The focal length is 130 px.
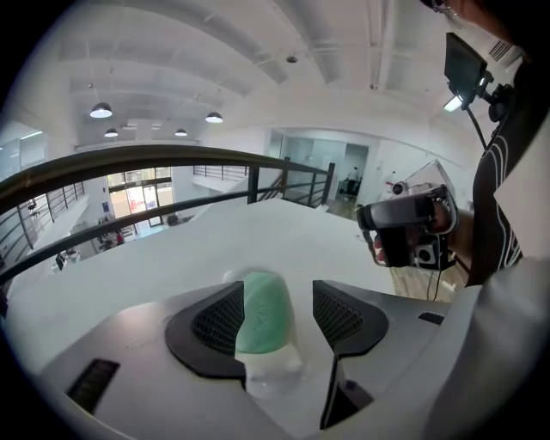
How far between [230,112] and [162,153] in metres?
4.45

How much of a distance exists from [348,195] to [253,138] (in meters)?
3.91

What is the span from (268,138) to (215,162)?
3493 millimetres

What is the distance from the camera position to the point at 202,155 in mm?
457

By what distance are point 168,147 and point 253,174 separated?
20.13 inches

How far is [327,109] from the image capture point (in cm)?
242.3

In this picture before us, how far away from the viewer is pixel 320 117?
2574 mm

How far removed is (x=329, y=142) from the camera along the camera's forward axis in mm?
3900

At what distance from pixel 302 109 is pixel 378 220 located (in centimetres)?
378.6

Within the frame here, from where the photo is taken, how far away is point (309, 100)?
97.60 inches

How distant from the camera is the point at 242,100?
3007 millimetres

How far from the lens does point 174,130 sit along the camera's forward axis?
334.7 cm

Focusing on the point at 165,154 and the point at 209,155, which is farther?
the point at 209,155

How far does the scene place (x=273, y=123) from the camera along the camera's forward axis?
9.994 feet

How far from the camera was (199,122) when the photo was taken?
375.6cm

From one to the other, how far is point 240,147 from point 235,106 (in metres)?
1.32

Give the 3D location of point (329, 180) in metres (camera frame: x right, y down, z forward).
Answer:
(1.333, -0.960, 3.033)

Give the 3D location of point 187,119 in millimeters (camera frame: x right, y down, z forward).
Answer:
(-3162, -3565, 3418)

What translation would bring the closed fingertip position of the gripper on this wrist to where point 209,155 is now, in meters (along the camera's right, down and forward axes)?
(-0.293, -0.324, 0.375)

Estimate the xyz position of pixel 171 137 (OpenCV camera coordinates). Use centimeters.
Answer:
(-373.8, -291.1, 342.0)

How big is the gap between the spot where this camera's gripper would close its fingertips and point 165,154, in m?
0.52
